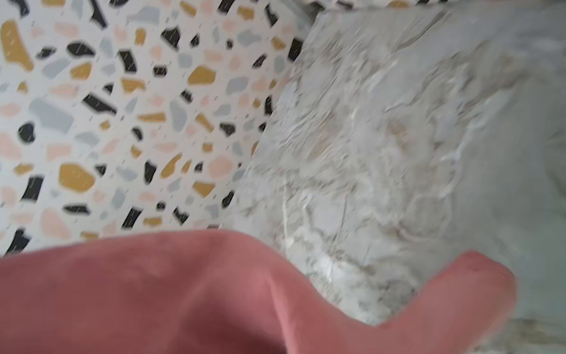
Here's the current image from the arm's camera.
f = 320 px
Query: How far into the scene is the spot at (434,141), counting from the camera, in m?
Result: 0.408 meters.
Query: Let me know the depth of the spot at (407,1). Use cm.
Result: 53.3 centimeters.
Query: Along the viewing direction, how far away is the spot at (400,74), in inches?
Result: 19.3 inches.
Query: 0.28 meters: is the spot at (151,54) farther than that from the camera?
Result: Yes.
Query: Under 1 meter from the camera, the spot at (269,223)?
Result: Yes.
